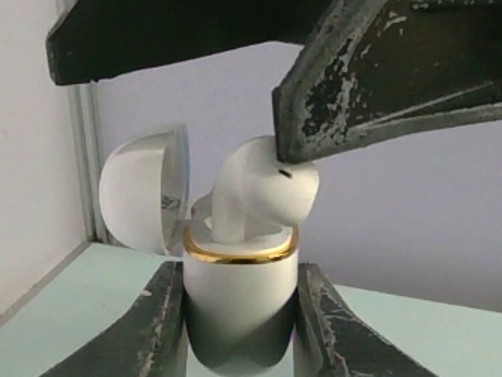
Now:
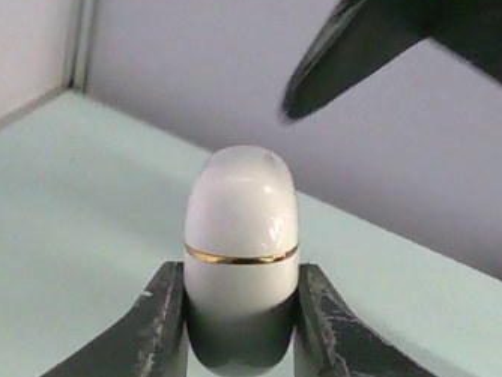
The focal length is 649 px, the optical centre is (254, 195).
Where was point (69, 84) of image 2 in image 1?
[93, 238]
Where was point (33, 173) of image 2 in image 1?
[69, 327]
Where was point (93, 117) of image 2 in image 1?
[118, 261]
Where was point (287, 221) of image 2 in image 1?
moved
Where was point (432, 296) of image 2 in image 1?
[475, 354]
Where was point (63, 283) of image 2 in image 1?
out of view
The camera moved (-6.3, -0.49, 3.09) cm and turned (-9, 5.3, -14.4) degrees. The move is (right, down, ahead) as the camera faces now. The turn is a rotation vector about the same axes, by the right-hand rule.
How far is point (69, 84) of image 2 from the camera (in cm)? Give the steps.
Same point in image 1: (93, 238)
Lens distortion: small
Without the rotation = (93, 238) rotated by (9, -5.3, 14.4) degrees = (34, 86)
Disparity in x = 34 − 69 = -35 px
Pixels from centre = 34 − 254 = -220 px
Depth = (focal length × move right − pixels from centre × move ahead) / disparity = (649 × (-6.3) − (-220) × 3.09) / (-35) = (-4088.7 − (-679.8)) / (-35) = -3408.9 / (-35) = 97.4 cm
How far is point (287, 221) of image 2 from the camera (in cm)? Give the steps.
Same point in image 1: it moved, so can't triangulate
Estimated depth ≈ 12.2 cm
